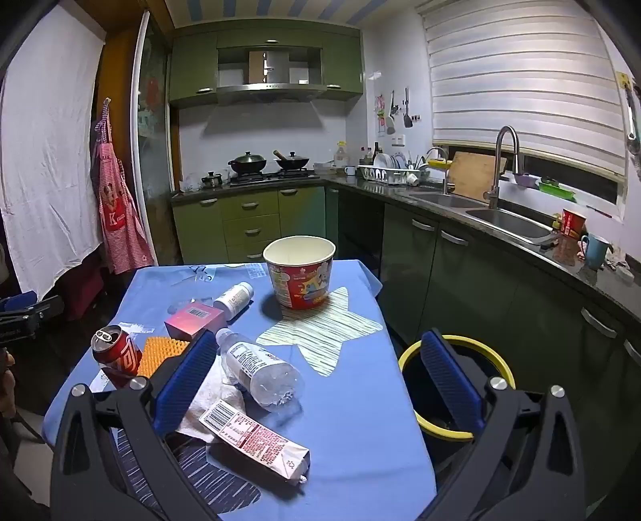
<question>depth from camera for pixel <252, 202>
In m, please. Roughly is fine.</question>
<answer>1.88 m</answer>
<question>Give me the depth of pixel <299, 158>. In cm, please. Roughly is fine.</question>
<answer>207 cm</answer>
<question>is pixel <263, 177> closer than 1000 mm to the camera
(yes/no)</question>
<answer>No</answer>
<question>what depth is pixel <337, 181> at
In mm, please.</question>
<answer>1821 mm</answer>
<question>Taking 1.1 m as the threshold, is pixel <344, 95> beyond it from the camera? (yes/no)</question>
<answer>Yes</answer>
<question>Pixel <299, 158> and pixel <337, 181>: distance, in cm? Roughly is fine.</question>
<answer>50 cm</answer>
